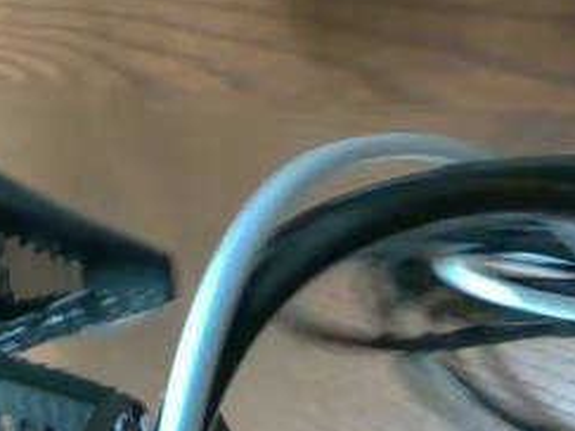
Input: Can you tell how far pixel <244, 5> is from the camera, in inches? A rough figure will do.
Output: 14 inches
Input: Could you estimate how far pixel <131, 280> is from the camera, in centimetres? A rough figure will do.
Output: 21 centimetres
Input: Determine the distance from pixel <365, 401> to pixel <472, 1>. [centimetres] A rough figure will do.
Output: 16 centimetres
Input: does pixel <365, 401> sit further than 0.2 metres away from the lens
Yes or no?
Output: yes
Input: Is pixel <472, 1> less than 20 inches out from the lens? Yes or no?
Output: yes
